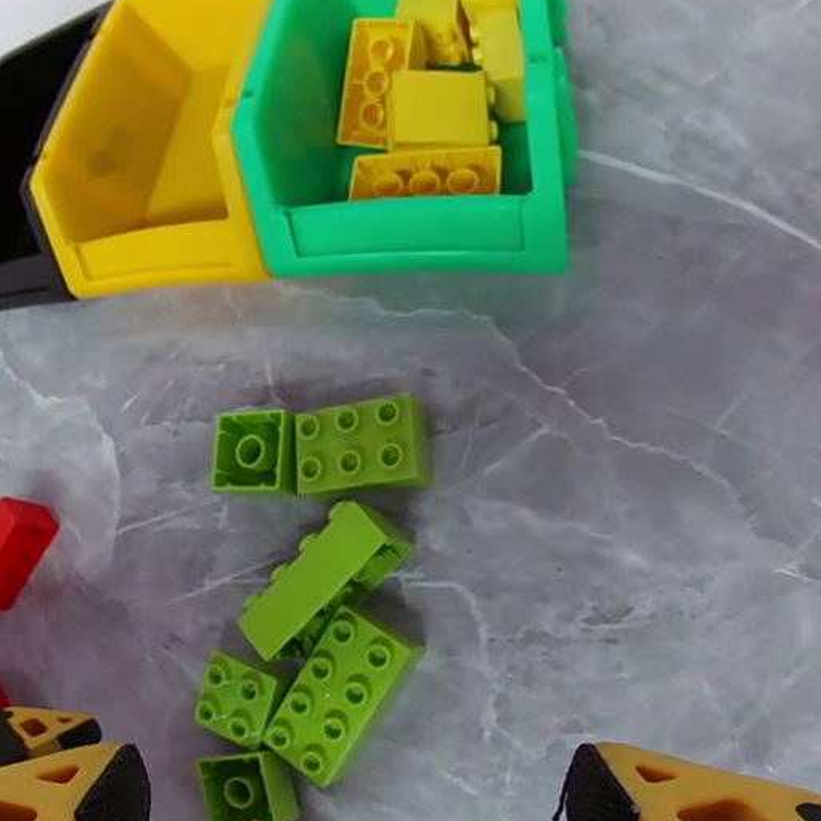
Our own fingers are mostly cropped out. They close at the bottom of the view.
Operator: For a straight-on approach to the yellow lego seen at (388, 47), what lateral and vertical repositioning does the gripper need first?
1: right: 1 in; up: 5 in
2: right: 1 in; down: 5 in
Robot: 1
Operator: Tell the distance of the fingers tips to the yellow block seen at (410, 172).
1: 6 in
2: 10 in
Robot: 2
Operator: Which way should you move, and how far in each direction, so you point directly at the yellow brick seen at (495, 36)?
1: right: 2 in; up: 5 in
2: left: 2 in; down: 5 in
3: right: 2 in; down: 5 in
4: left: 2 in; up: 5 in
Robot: 1
